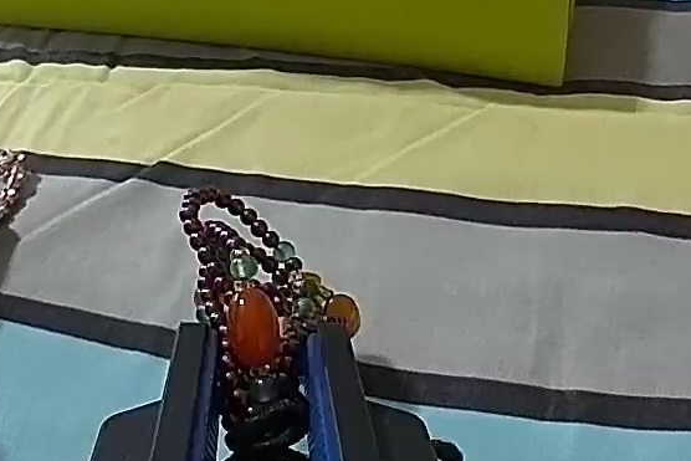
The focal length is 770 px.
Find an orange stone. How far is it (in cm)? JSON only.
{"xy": [249, 312], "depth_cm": 12.0}
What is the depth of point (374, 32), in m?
0.23
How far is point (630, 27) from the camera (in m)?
0.23
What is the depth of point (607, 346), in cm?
15.1
